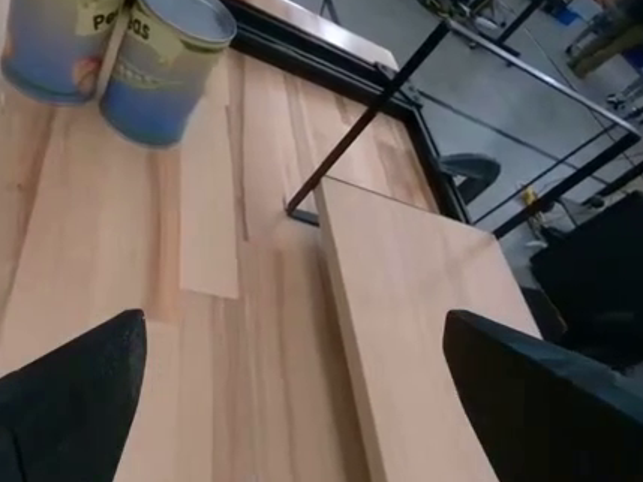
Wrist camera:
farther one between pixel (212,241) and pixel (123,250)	pixel (212,241)
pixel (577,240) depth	234 cm
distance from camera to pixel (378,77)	63 cm
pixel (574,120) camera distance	455 cm
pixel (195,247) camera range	32 cm
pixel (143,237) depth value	30 cm
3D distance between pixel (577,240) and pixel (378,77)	202 cm
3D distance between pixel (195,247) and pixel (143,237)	4 cm
